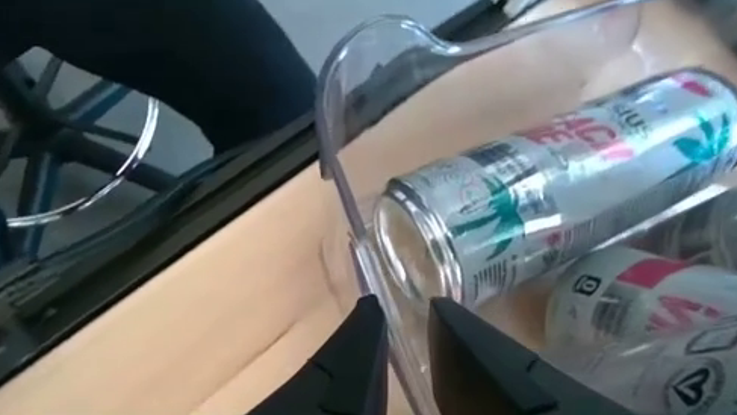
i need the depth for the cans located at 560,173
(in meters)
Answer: 0.173 meters
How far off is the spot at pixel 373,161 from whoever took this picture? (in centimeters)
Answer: 21.8 centimeters
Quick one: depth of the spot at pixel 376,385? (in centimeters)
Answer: 7.0 centimeters
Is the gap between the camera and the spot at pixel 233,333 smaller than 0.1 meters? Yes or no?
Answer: No
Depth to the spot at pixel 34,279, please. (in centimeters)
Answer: 16.7 centimeters
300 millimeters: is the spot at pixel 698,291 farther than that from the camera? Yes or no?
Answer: No
